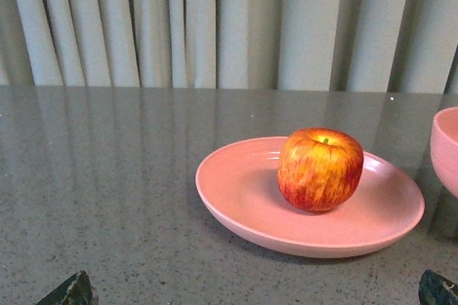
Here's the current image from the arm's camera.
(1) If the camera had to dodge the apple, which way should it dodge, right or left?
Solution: left
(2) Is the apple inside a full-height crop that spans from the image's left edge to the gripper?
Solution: no
